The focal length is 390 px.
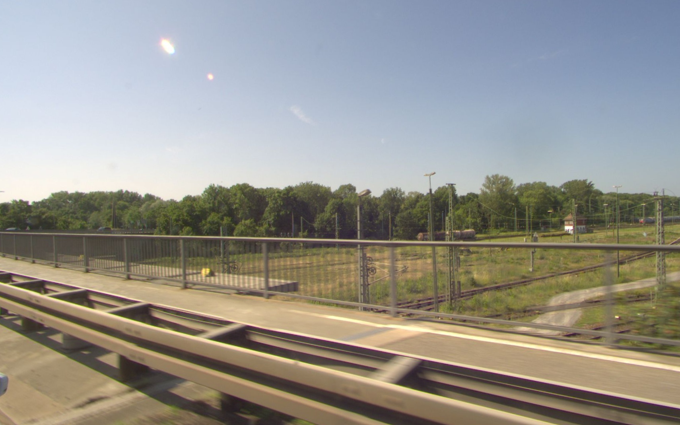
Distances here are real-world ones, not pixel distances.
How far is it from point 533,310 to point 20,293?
41969 mm

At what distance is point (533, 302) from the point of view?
40019 mm

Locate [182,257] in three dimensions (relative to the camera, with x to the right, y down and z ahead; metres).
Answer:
(-3.07, 0.85, 7.75)

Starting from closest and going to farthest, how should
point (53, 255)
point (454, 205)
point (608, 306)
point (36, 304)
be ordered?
point (36, 304)
point (53, 255)
point (608, 306)
point (454, 205)

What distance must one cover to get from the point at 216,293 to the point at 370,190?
10954mm

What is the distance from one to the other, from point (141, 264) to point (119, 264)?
1.04 meters

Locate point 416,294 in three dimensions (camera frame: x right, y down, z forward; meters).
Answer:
(9.53, 9.80, 47.69)

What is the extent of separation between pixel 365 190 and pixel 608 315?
31.3 meters

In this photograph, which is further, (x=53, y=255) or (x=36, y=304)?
(x=53, y=255)

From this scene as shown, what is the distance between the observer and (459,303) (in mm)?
39346

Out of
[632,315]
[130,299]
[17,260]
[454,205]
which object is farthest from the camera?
[454,205]

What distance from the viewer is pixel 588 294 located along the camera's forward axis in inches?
1774

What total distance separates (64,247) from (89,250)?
1830mm

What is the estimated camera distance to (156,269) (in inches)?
333

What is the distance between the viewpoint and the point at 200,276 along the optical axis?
30.4 ft

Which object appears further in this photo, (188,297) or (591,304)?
(591,304)

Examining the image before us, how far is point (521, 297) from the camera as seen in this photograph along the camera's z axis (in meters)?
42.2

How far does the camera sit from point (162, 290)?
7444mm

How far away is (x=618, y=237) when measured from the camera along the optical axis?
172 feet

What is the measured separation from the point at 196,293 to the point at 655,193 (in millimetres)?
46959

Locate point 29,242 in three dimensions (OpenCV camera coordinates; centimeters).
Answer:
(-1095, 103, 1417)

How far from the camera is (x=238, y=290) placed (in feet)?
24.0

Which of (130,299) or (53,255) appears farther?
(53,255)
